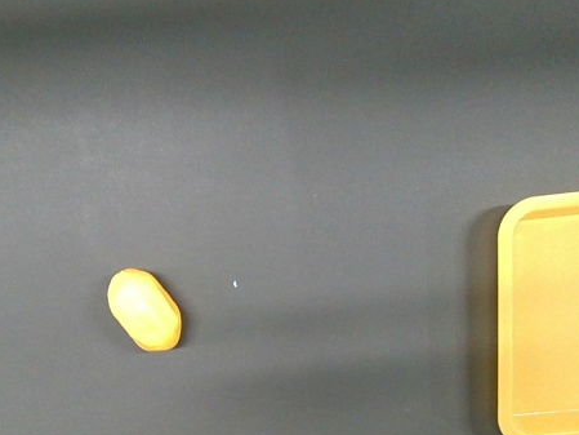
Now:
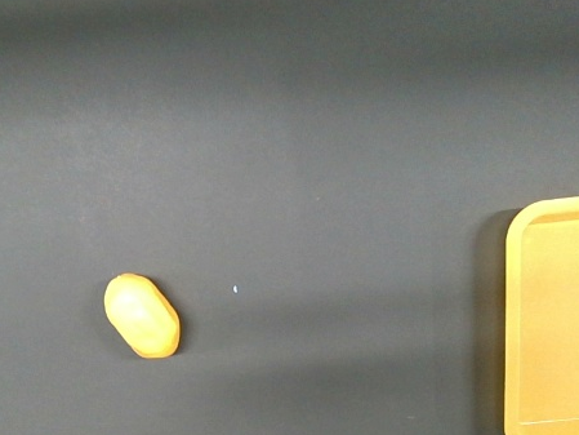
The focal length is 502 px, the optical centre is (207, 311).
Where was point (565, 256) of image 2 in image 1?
[556, 251]
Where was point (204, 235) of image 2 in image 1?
[205, 231]
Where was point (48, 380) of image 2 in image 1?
[52, 373]
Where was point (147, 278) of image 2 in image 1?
[150, 273]
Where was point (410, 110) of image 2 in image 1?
[405, 109]
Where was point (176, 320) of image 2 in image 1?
[177, 314]
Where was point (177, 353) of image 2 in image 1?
[179, 346]
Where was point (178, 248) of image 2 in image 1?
[179, 244]
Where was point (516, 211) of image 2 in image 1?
[508, 207]
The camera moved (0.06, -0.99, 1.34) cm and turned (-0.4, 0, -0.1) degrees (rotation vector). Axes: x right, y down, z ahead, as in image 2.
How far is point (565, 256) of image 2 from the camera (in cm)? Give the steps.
Same point in image 1: (556, 251)
Lens distortion: small
With the camera's turn undone = (556, 251) rotated by (0.4, 0, 0.1) degrees = (556, 248)
Disparity in x = 556 - 565 = -9 px, too small to triangulate
Depth by eye ≈ 50.3 cm
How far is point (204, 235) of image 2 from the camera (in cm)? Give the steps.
Same point in image 1: (205, 231)
Lens distortion: small
With the camera's turn undone = (205, 231) rotated by (0.4, 0, 0.1) degrees = (205, 227)
Disparity in y = 227 - 235 = -8 px, too small to triangulate
Depth by eye ≈ 50.9 cm
